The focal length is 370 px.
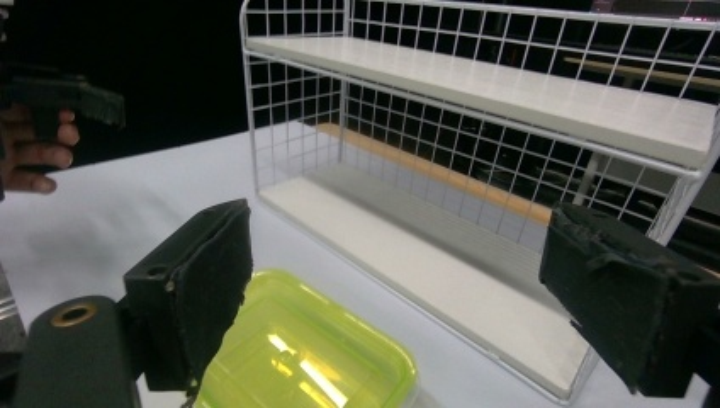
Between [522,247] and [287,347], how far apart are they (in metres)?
0.281

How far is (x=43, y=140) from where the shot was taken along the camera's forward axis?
1.030 feet

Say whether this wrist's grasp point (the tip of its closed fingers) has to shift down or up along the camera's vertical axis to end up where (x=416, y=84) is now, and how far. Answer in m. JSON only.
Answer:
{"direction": "up", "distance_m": 0.106}

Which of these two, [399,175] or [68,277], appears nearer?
[68,277]

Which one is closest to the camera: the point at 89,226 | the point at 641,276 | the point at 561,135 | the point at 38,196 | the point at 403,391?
the point at 641,276

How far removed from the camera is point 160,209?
0.458 m

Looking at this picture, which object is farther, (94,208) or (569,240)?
(94,208)

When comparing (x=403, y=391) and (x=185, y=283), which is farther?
(x=403, y=391)

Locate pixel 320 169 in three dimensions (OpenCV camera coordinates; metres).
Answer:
(-0.059, -0.052, 0.559)

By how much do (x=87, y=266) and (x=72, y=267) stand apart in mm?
12

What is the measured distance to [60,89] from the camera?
0.964ft

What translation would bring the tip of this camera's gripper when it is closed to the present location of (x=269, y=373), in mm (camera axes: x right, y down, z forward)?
(-74, 116, 154)

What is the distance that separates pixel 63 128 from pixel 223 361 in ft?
0.789

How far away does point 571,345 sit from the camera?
30.1 centimetres

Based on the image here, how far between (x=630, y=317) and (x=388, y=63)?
0.342 meters

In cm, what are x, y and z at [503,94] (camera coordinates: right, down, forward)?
(11.3, -8.6, 28.8)

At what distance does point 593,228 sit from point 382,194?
42.7cm

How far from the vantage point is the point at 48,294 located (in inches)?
12.82

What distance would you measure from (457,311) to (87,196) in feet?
1.548

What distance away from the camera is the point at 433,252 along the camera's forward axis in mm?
398

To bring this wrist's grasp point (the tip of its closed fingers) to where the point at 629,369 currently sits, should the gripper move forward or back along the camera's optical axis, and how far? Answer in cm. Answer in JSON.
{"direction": "back", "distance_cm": 4.7}

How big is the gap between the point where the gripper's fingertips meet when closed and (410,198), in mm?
393

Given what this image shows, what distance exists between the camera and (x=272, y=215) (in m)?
0.467

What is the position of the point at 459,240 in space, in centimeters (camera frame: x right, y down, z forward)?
(11.4, 4.2, 42.0)

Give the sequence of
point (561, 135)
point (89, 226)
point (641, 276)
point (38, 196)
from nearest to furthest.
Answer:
point (641, 276) < point (561, 135) < point (89, 226) < point (38, 196)

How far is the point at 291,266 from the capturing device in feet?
1.261

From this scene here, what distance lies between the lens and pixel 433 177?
1.897ft
